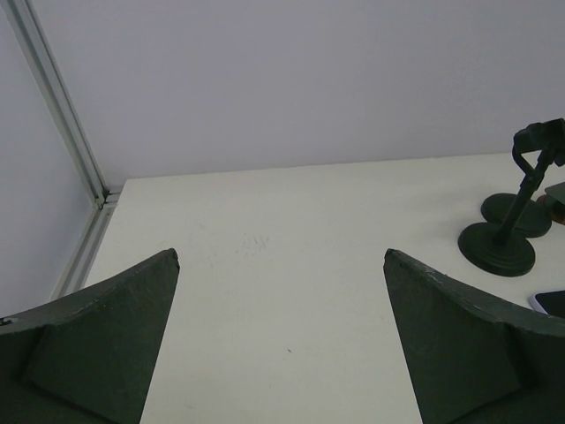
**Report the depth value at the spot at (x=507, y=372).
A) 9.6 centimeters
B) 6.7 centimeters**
B

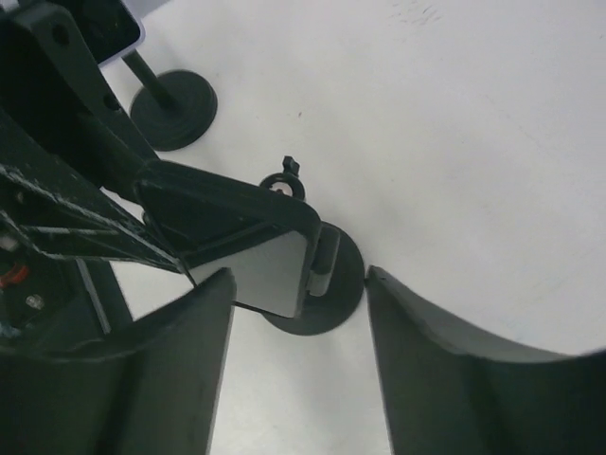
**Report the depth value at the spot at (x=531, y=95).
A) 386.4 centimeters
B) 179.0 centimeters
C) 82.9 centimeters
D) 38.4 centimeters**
D

